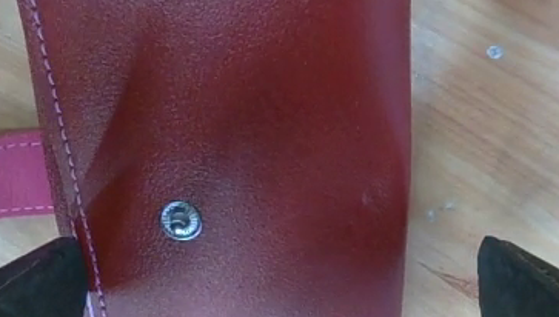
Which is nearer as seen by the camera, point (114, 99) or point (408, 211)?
point (114, 99)

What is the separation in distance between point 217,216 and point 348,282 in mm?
32

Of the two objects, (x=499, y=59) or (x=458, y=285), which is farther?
(x=458, y=285)

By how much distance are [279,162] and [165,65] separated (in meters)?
0.028

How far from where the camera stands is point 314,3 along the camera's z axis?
0.377 feet

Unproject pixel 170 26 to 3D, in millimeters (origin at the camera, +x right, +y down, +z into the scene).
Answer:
(-19, -23, 117)

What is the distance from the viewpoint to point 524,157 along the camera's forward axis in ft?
0.487

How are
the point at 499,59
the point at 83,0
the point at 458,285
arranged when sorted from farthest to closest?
the point at 458,285, the point at 499,59, the point at 83,0

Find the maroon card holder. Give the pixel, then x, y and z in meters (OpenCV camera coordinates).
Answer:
[228,151], at (-0.010, -0.001, 0.127)

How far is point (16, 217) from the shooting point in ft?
0.522

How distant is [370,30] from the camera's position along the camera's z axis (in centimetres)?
11.9

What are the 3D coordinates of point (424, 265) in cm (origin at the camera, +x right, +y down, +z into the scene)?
(3.5, 2.6, 16.1)

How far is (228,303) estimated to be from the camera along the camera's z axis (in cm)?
14.1

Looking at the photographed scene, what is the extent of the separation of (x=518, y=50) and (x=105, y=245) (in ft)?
0.314

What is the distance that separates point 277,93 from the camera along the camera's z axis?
122mm

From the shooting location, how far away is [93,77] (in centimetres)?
12.3

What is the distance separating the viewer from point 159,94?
12.3 centimetres

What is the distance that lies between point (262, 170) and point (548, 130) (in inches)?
2.59
